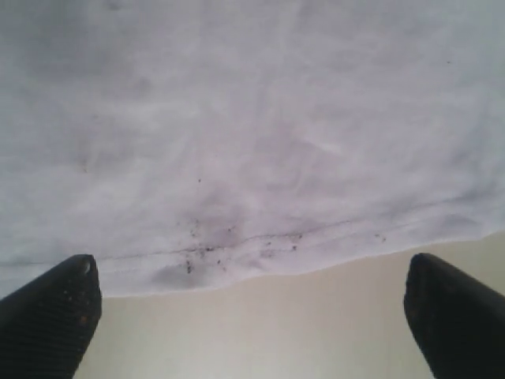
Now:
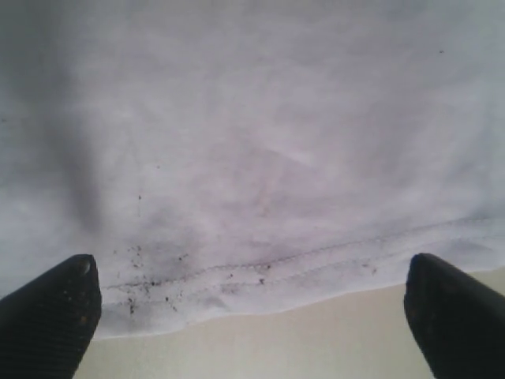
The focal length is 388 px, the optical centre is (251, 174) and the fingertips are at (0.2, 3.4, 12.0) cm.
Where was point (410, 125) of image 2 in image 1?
[419, 122]
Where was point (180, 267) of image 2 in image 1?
[229, 236]
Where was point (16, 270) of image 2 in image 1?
[98, 239]
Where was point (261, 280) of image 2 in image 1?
[294, 247]
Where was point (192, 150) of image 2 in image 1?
[243, 142]
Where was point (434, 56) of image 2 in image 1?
[442, 66]
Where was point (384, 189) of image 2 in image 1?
[395, 174]
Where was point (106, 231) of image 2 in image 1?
[172, 208]
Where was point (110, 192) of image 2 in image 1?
[175, 176]
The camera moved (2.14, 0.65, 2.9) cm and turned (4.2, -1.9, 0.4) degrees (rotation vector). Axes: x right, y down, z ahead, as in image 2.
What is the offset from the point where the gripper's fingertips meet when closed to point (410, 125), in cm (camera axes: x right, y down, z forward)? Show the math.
In image 1: (419, 122)
Lens distortion: small
With the camera's turn undone = (419, 122) rotated by (-4.2, 1.9, -0.4) degrees = (433, 149)
Disparity in y = 149 - 125 = 24 px
Pixels from centre = 149 - 174 = -25 px
Depth = (focal length * move down - pixels from centre * move ahead) / disparity = (388 * 0.65 - (-25) * 2.9) / 24 = (252.2 - (-72.5)) / 24 = 324.7 / 24 = 13.5 cm
Right of the camera = (x - centre x) * depth / focal length = (410 - 251) * 13.5 / 388 = 5.5 cm
Down from the camera = (y - centre y) * depth / focal length = (125 - 174) * 13.5 / 388 = -1.7 cm
Offset = (right, down, depth) - fingertips = (5.5, -1.7, 13.5) - (0.2, 3.4, 12.0) = (5.3, -5.1, 1.5) cm
Between the fingers? no
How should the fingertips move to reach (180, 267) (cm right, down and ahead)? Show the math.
In image 1: (229, 236)
Lens distortion: small
With the camera's turn undone = (229, 236) rotated by (-4.2, 1.9, -0.4) degrees = (242, 266)
Disparity in x = 242 - 180 = 62 px
Pixels from centre = 242 - 251 = -9 px
Depth = (focal length * move right - pixels from centre * move ahead) / disparity = (388 * 2.14 - (-9) * 2.9) / 62 = (830.32 - (-26.1)) / 62 = 856.42 / 62 = 13.8 cm
Right of the camera = (x - centre x) * depth / focal length = (180 - 251) * 13.8 / 388 = -2.5 cm
Down from the camera = (y - centre y) * depth / focal length = (267 - 174) * 13.8 / 388 = 3.3 cm
Offset = (right, down, depth) - fingertips = (-2.5, 3.3, 13.8) - (0.2, 3.4, 12.0) = (-2.7, -0.1, 1.8) cm
Between the fingers? no
